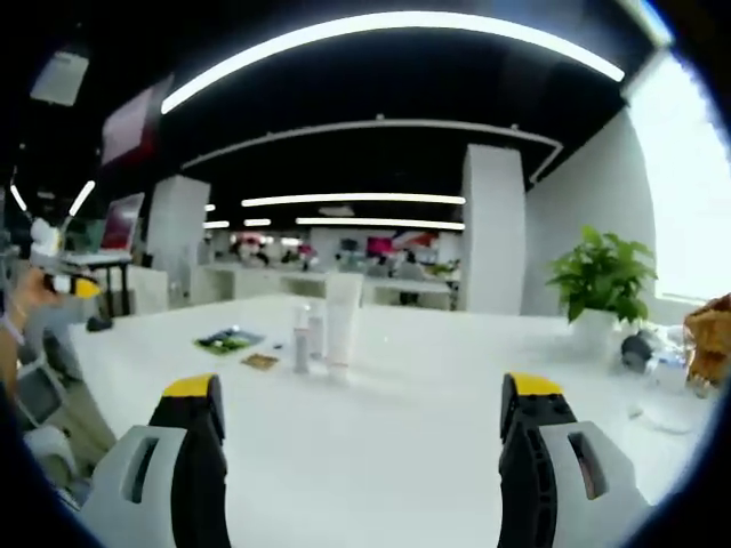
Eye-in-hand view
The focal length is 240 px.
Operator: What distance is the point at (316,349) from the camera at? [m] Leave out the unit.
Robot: 0.49
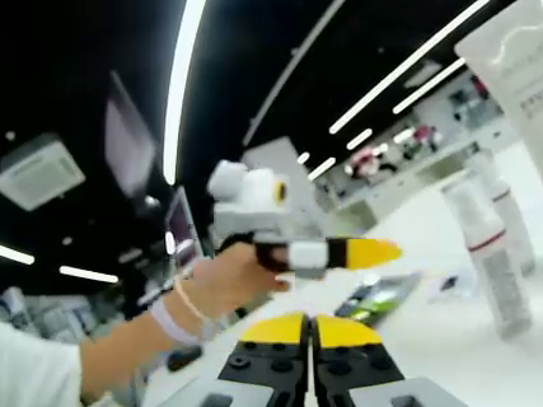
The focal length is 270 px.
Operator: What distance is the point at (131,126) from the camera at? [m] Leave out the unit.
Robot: 0.80
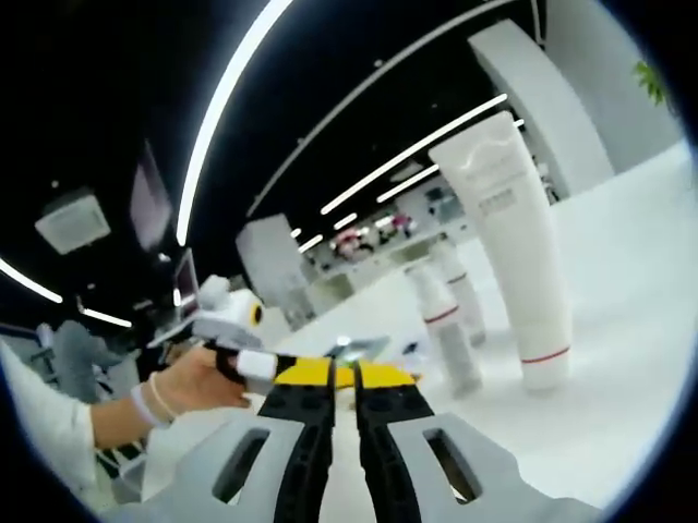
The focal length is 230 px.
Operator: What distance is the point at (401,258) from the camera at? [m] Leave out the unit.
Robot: 2.84
